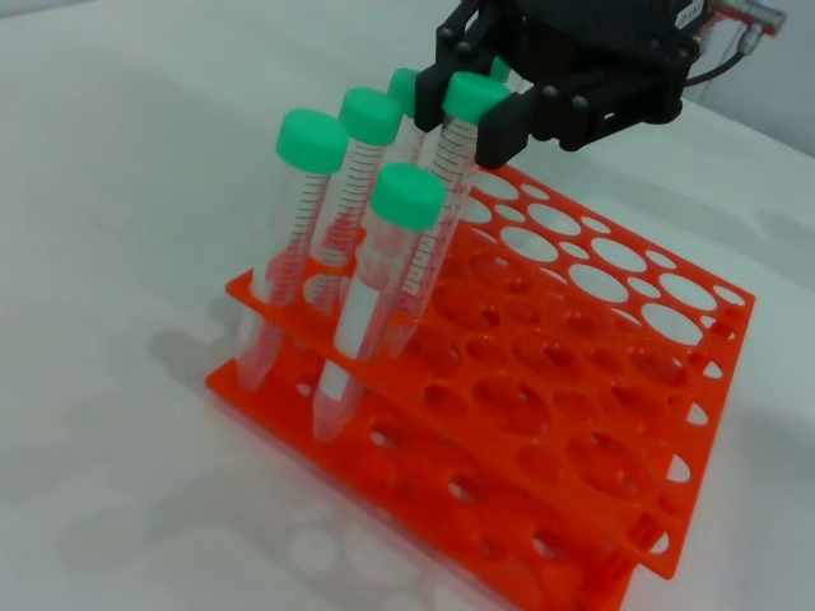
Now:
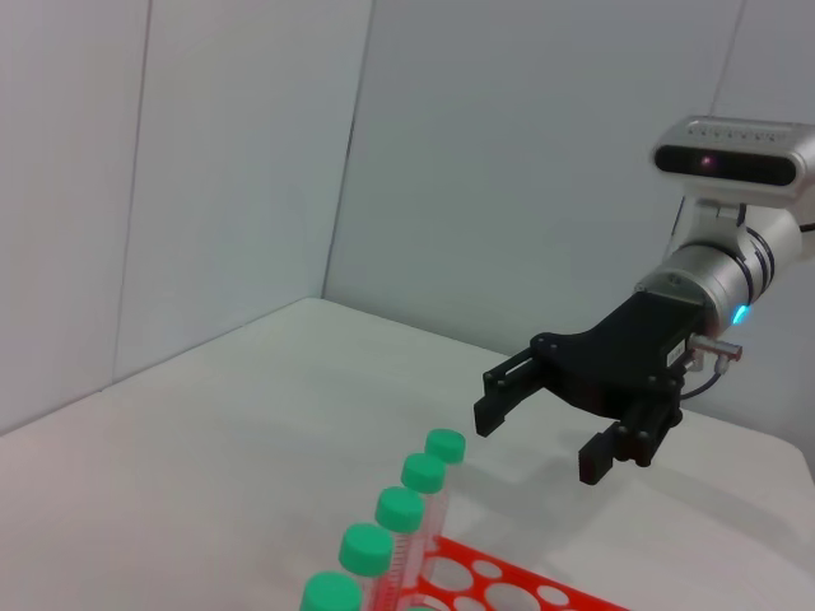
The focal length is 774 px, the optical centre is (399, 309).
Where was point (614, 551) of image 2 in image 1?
[658, 228]
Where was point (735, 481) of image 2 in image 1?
[798, 201]
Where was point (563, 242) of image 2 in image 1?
out of view
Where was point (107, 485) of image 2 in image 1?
[152, 63]
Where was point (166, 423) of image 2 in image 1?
[216, 26]
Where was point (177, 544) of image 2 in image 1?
[219, 126]
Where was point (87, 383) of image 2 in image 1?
out of view
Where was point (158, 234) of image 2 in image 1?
out of view
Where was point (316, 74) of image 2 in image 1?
out of view
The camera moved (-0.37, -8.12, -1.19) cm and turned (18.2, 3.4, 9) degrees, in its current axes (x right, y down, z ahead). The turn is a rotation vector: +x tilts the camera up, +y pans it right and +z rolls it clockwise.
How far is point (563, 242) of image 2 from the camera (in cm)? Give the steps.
In image 1: out of view, so can't triangulate
Depth ≈ 89.3 cm
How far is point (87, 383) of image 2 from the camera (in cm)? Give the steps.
In image 1: out of view, so can't triangulate
Depth ≈ 60.6 cm
